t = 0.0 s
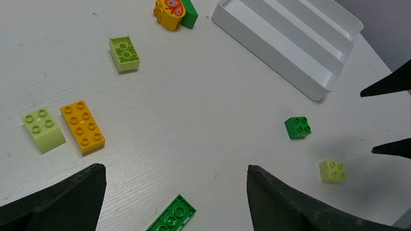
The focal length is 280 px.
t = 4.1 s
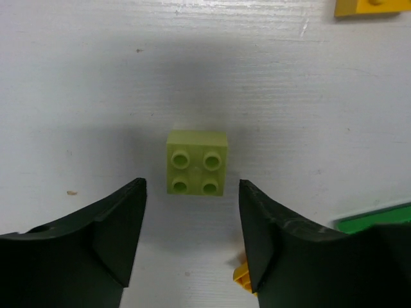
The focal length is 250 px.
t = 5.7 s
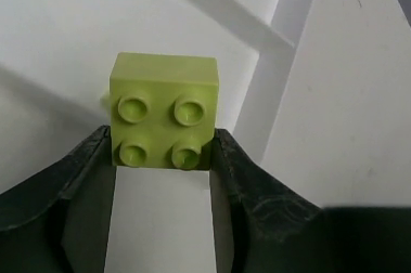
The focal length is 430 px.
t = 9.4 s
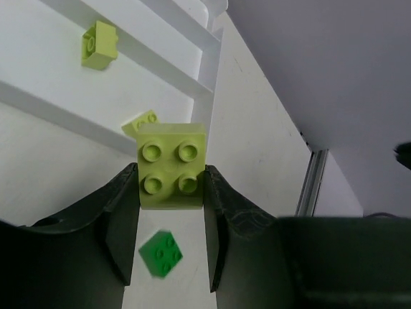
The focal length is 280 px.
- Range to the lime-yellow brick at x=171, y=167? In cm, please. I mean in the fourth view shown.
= 13.4
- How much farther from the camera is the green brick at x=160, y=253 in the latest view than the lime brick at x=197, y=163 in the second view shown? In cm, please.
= 13.9
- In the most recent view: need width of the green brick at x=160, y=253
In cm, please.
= 3.6
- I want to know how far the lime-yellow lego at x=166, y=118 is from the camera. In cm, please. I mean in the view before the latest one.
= 12.8
